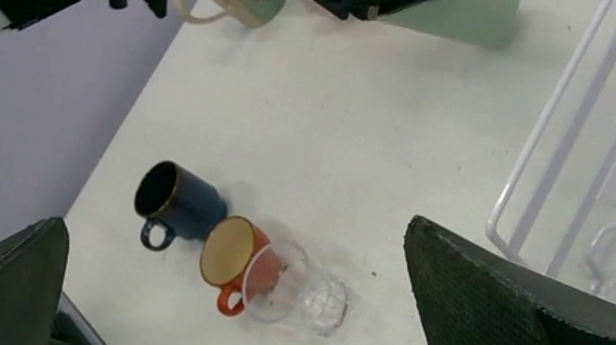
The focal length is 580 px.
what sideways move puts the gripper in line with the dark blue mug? left by 5.6 cm
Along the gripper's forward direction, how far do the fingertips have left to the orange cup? 17.5 cm
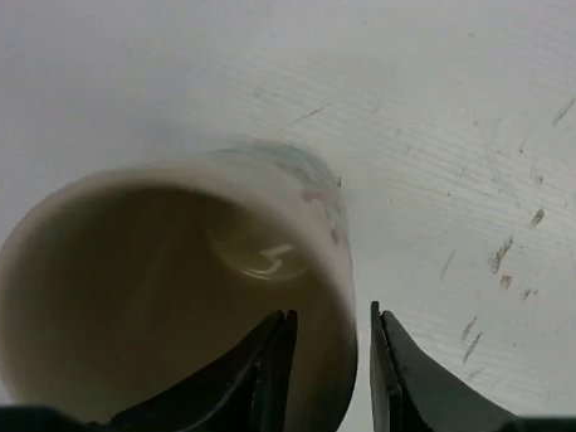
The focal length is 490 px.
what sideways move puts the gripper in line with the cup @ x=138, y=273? left by 6.7 cm
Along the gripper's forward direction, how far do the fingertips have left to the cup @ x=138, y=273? 2.8 cm
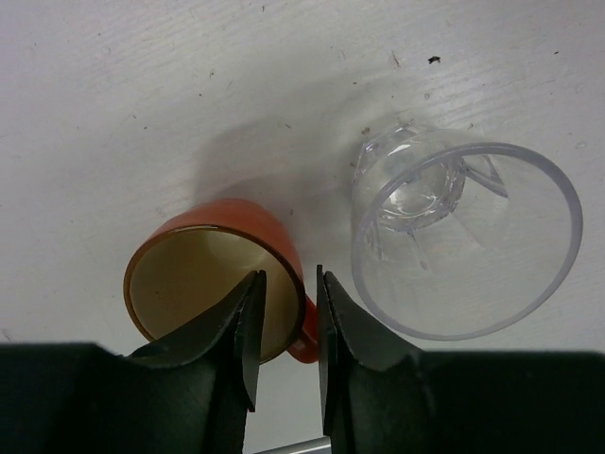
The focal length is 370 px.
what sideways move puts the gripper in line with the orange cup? left by 4.1 cm
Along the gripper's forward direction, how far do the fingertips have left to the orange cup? 1.9 cm
